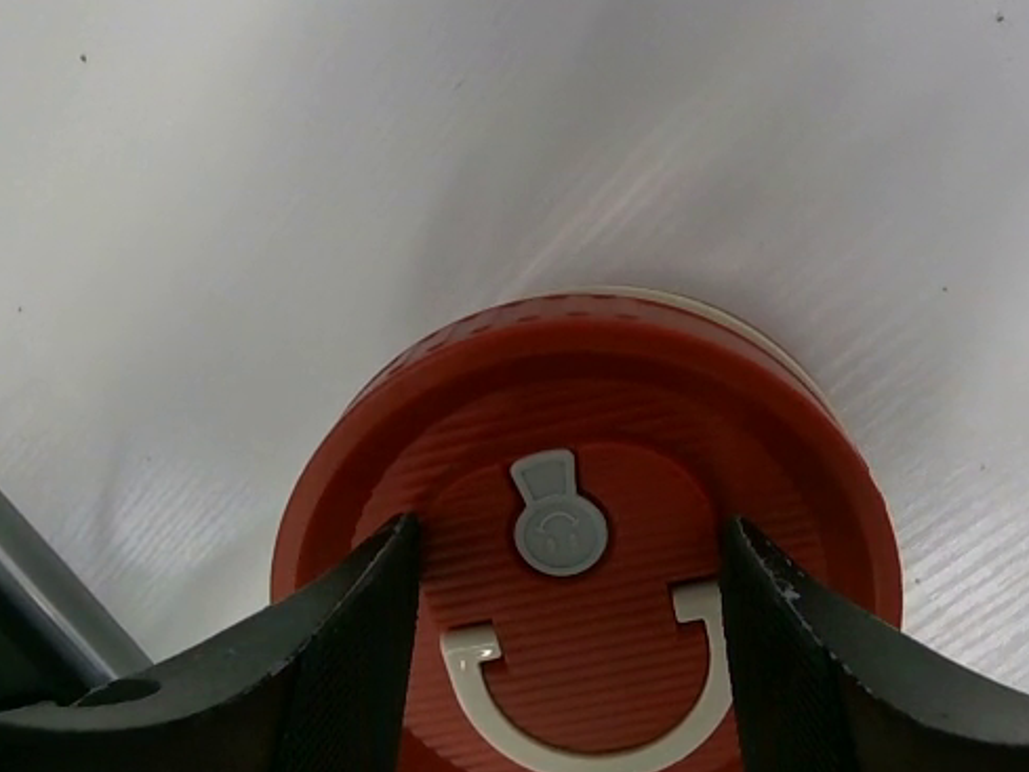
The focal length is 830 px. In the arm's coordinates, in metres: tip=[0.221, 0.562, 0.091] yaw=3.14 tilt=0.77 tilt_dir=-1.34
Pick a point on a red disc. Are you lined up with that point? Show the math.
Red disc: at (640, 407)
Going straight down, the gripper lands at: (570, 526)
Offset right in the picture ~ 0.013 m
Offset up in the picture ~ 0.022 m
Picture right, in the arm's axes = (cos(yaw), sin(yaw)) = (cos(3.14), sin(3.14)) = (-1.000, 0.002)
Picture up, in the arm's axes = (-sin(yaw), cos(yaw)) = (-0.002, -1.000)
Move = offset right * picture right + offset up * picture up = 0.013 * (-1.000, 0.002) + 0.022 * (-0.002, -1.000) = (-0.013, -0.022) m
Goal = tip + move = (0.221, 0.562) + (-0.013, -0.022) = (0.208, 0.540) m
Distance to move = sqrt((-0.013)**2 + (-0.022)**2) = 0.026 m
Lined up (within 0.02 m)? 0.026 >= 0.02, so no
